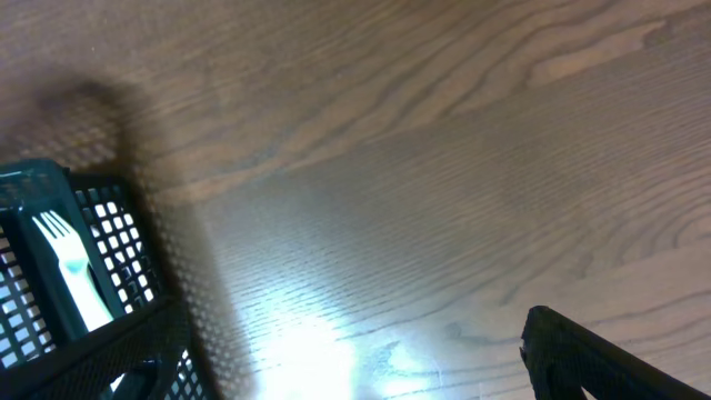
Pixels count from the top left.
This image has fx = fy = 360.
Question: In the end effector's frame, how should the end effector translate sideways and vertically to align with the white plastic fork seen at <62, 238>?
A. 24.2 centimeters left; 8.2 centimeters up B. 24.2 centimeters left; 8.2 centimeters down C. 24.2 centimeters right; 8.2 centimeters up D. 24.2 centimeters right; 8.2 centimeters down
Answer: B.

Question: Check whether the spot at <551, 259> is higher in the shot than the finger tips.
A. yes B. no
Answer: A.

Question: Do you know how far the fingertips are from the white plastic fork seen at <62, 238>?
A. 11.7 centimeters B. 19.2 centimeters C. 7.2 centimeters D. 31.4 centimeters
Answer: D.

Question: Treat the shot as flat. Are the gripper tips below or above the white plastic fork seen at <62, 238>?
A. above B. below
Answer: B.

